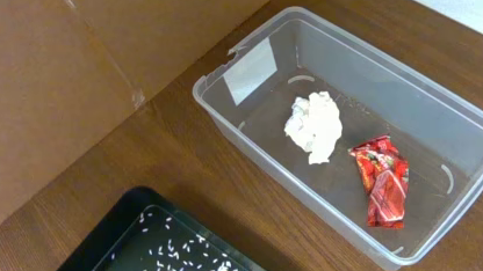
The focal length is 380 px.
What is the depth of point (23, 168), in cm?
47.8
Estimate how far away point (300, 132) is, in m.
0.49
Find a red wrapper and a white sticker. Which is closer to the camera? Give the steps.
Red wrapper: at (380, 162), depth ≈ 44.2 cm
White sticker: at (254, 68), depth ≈ 50.7 cm
Comparison: 44.2 < 50.7
Closer to the camera: red wrapper
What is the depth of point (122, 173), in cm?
51.7
